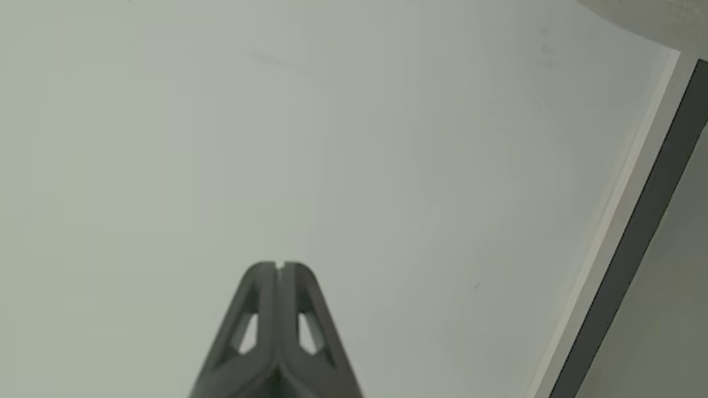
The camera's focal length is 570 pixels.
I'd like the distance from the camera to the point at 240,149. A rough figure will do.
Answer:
The depth is 23 in.
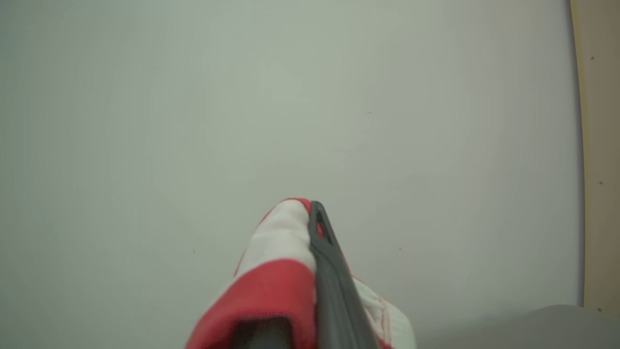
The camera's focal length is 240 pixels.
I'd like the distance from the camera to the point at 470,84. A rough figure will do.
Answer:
The depth is 27 in.
